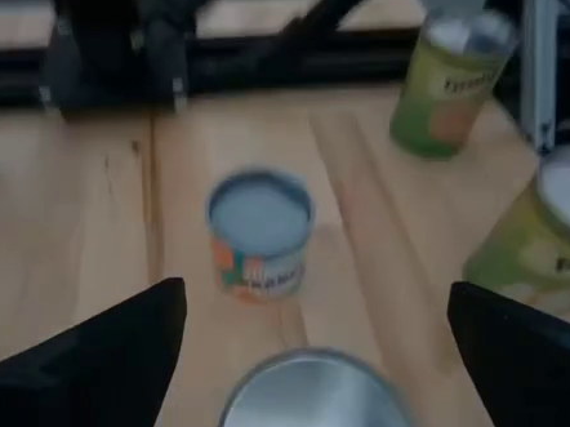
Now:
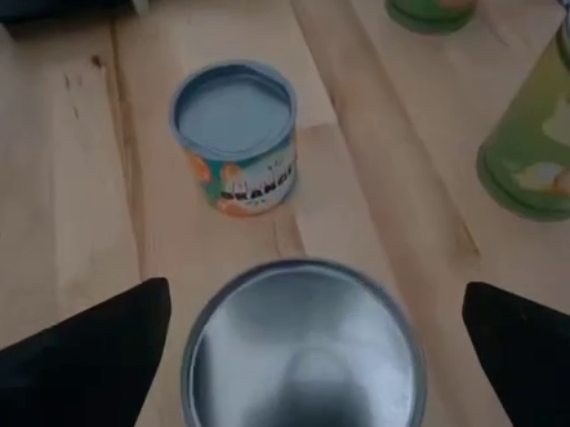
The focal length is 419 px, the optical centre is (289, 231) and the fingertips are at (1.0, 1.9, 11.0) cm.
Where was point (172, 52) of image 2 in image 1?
[203, 148]
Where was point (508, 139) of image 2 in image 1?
[491, 259]
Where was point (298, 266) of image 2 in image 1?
[315, 356]
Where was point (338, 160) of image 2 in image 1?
[342, 261]
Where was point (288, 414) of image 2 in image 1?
out of view
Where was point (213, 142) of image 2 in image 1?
[240, 235]
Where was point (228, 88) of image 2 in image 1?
[258, 192]
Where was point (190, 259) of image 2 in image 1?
[201, 338]
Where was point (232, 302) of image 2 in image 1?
[255, 386]
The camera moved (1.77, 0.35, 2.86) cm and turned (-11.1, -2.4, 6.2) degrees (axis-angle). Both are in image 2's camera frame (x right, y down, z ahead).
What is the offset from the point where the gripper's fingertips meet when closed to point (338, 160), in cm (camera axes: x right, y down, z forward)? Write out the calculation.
Same point in image 1: (342, 261)
Lens distortion: small
Without the rotation = (342, 261) rotated by (11.1, 2.4, -6.2) degrees = (359, 173)
Parallax in x = 359 − 338 = 21 px
Pixels from centre = 359 − 289 = 70 px
Depth = (focal length × move right − pixels from centre × move ahead) ÷ parallax = (419 × 1.77 − 70 × 2.86) ÷ 21 = (741.63 − 200.2) ÷ 21 = 541.43 ÷ 21 = 25.8 cm
Right of the camera = (x − centre x) × depth ÷ focal length = (338 − 289) × 25.8 ÷ 419 = 3.0 cm
Down from the camera = (y − centre y) × depth ÷ focal length = (160 − 231) × 25.8 ÷ 419 = -4.4 cm
Offset = (right, down, depth) − fingertips = (3.0, -4.4, 25.8) − (1.0, 1.9, 11.0) = (2.0, -6.3, 14.8) cm
Between the fingers? no
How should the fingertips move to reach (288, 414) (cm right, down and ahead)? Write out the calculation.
Same point in image 1: out of view, so can't triangulate
Estimated depth ≈ 11.4 cm
Right of the camera = (x − centre x) × depth ÷ focal length = (288 − 289) × 11.4 ÷ 419 = 0.0 cm
Down from the camera = (y − centre y) × depth ÷ focal length = (414 − 231) × 11.4 ÷ 419 = 5.0 cm
Offset = (right, down, depth) − fingertips = (0.0, 5.0, 11.4) − (1.0, 1.9, 11.0) = (-1.0, 3.1, 0.4) cm
Between the fingers? no
